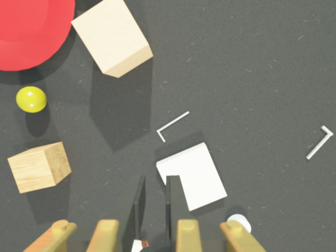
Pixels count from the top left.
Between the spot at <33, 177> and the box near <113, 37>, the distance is 0.25 m.
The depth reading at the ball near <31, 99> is 0.34 m.
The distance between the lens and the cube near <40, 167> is 0.34 m.
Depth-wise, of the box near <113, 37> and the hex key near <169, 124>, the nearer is the box.
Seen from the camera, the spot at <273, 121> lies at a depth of 0.39 m.
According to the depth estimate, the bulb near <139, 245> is 0.40 m from the camera.
